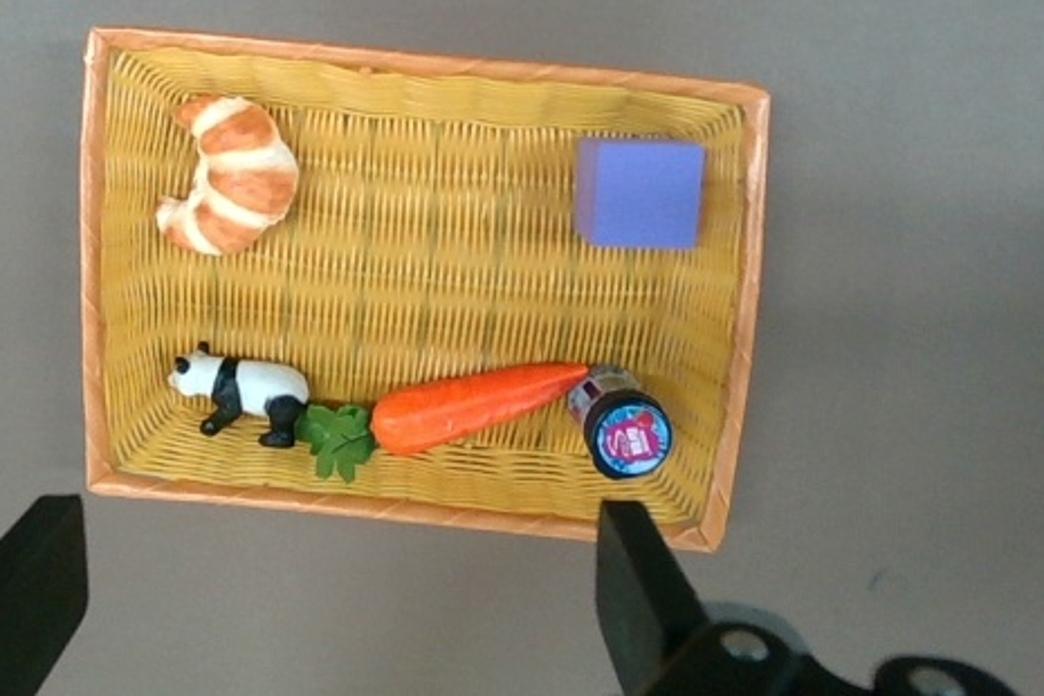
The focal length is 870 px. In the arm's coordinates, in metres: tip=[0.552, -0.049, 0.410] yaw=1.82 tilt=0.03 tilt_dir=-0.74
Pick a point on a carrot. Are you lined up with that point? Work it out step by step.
Carrot: at (416, 416)
Spot straight below the gripper: (394, 253)
Error right in the image ~ 0.013 m
Error up in the image ~ -0.100 m
Image right, in the arm's axes = (cos(yaw), sin(yaw)) = (cos(1.82), sin(1.82)) = (-0.247, 0.969)
Image up, in the arm's axes = (-sin(yaw), cos(yaw)) = (-0.969, -0.247)
Move = error right * image right + error up * image up = 0.013 * (-0.247, 0.969) + (-0.100) * (-0.969, -0.247) = (0.094, 0.037) m
New position = tip + move = (0.552, -0.049) + (0.094, 0.037) = (0.646, -0.012) m
Distance to move = sqrt(0.094**2 + 0.037**2) = 0.101 m
Lined up (within 0.02 m)? 0.101 >= 0.02, so no
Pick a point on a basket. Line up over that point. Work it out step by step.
Basket: at (425, 259)
Spot straight below the gripper: (394, 253)
Error right in the image ~ 0.020 m
Error up in the image ~ -0.004 m
Image right, in the arm's axes = (cos(yaw), sin(yaw)) = (cos(1.82), sin(1.82)) = (-0.247, 0.969)
Image up, in the arm's axes = (-sin(yaw), cos(yaw)) = (-0.969, -0.247)
Move = error right * image right + error up * image up = 0.020 * (-0.247, 0.969) + (-0.004) * (-0.969, -0.247) = (-0.001, 0.020) m
New position = tip + move = (0.552, -0.049) + (-0.001, 0.020) = (0.551, -0.029) m
Distance to move = sqrt((-0.001)**2 + 0.020**2) = 0.02002 m
Lined up before moving (within 0.02 m)? 0.02002 >= 0.02, so no
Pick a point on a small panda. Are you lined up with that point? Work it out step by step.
Small panda: at (241, 387)
Spot straight below the gripper: (394, 253)
Error right in the image ~ -0.099 m
Error up in the image ~ -0.080 m
Image right, in the arm's axes = (cos(yaw), sin(yaw)) = (cos(1.82), sin(1.82)) = (-0.247, 0.969)
Image up, in the arm's axes = (-sin(yaw), cos(yaw)) = (-0.969, -0.247)
Move = error right * image right + error up * image up = -0.099 * (-0.247, 0.969) + (-0.080) * (-0.969, -0.247) = (0.102, -0.076) m
New position = tip + move = (0.552, -0.049) + (0.102, -0.076) = (0.654, -0.125) m
Distance to move = sqrt(0.102**2 + (-0.076)**2) = 0.127 m
Lined up (within 0.02 m)? 0.127 >= 0.02, so no
